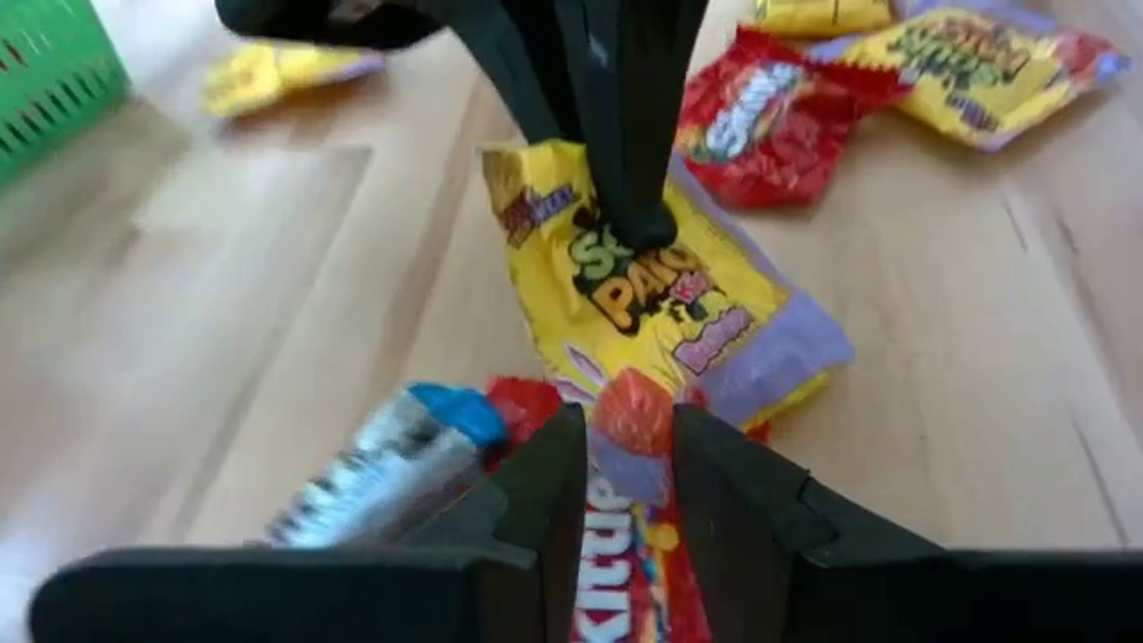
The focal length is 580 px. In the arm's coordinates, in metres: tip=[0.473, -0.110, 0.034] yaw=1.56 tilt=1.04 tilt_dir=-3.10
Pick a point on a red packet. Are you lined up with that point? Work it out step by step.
Red packet: at (629, 420)
Where the gripper would land if it went straight down: (630, 428)
Gap right in the picture ≈ 0.000 m
Gap up in the picture ≈ 0.001 m
Picture right, in the arm's axes = (cos(yaw), sin(yaw)) = (cos(1.56), sin(1.56)) = (0.011, 1.000)
Picture up, in the arm's axes = (-sin(yaw), cos(yaw)) = (-1.000, 0.011)
Move = gap right * picture right + gap up * picture up = 0.000 * (0.011, 1.000) + 0.001 * (-1.000, 0.011) = (-0.001, 0.000) m
Goal = tip + move = (0.473, -0.110) + (-0.001, 0.000) = (0.472, -0.110) m
Length of the move = sqrt((-0.001)^2 + 0.000^2) = 0.001 m
Lined up (within 0.02 m)? 0.001 < 0.02, so yes
